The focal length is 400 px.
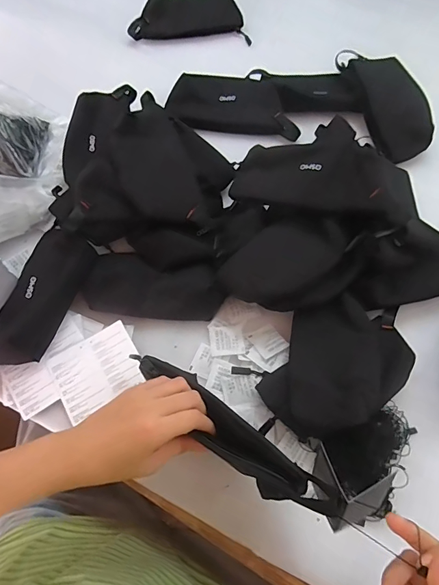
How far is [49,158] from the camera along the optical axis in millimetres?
593

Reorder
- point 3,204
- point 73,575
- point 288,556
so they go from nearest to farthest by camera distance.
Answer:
1. point 73,575
2. point 288,556
3. point 3,204

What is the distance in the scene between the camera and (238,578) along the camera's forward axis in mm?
466

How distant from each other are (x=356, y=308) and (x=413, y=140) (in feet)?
1.08

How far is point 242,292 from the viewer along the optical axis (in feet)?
1.59

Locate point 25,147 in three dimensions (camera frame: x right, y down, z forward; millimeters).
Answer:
(-268, -200, 549)

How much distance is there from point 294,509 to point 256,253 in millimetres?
297

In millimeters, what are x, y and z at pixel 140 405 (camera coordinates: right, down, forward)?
(-69, 99, 348)

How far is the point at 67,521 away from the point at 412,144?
72.3 centimetres

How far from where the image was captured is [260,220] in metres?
0.53

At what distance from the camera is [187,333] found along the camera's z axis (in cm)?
50.4

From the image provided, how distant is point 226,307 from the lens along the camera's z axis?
52.6 cm

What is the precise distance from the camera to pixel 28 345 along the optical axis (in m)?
0.46

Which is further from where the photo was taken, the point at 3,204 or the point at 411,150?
the point at 411,150

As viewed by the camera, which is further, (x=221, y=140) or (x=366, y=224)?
(x=221, y=140)

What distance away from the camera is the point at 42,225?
0.56 metres

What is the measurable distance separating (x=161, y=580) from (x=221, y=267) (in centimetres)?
33.7

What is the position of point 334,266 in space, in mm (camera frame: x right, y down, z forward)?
(139, -31, 480)

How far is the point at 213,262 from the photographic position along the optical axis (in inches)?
19.81

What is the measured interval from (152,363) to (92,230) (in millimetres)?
197

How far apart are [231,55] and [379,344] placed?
0.62m

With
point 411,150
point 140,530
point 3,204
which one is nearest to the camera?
point 140,530

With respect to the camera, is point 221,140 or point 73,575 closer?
point 73,575
